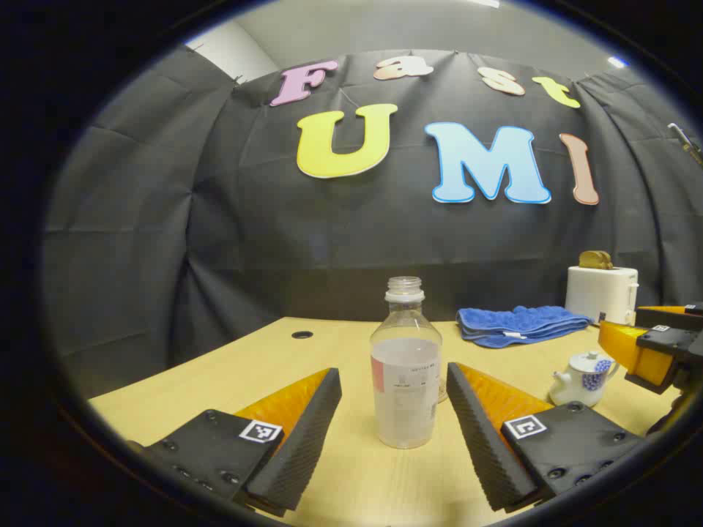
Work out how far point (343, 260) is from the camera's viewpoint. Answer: Maybe 627 mm.
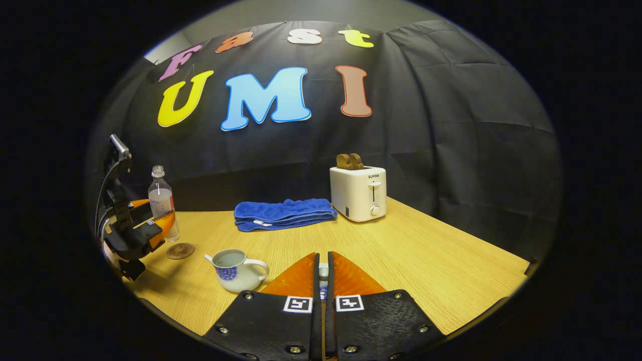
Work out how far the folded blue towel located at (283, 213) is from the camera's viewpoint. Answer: Maybe 509 mm.
